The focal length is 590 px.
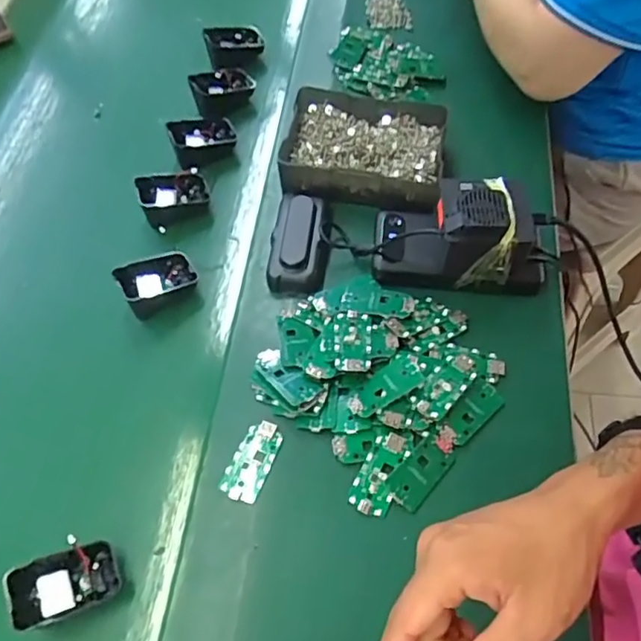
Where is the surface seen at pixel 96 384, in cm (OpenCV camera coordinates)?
(-23.1, 6.7, 61.9)

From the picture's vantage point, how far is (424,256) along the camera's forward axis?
525mm

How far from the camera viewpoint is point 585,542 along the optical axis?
0.922ft

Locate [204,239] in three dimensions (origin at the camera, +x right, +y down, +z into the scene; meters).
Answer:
(-0.115, -0.079, 0.597)

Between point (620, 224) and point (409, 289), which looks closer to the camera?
point (409, 289)

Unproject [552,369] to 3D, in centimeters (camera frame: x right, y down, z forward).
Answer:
(20.0, 4.2, 49.9)

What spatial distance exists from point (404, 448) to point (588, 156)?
51.5 cm

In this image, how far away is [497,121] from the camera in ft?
2.393

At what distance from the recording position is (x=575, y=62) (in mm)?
609

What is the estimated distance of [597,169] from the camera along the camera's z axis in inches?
30.23

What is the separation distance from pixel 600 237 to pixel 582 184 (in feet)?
0.364

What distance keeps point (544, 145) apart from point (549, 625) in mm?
634

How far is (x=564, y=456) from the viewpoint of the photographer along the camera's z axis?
460 millimetres

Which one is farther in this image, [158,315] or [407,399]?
[158,315]

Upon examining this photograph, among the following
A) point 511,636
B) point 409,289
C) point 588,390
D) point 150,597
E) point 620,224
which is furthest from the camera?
point 588,390

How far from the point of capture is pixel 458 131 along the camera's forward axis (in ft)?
2.463

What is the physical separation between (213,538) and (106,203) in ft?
1.263

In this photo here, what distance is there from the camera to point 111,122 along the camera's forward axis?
2.302ft

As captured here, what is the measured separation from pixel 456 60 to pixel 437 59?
22mm

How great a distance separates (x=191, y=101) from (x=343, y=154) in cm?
19.1

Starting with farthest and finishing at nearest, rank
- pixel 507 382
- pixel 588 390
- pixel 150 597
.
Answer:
pixel 588 390
pixel 507 382
pixel 150 597

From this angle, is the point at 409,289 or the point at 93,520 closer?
the point at 409,289

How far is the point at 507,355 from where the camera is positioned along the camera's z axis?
0.508 meters
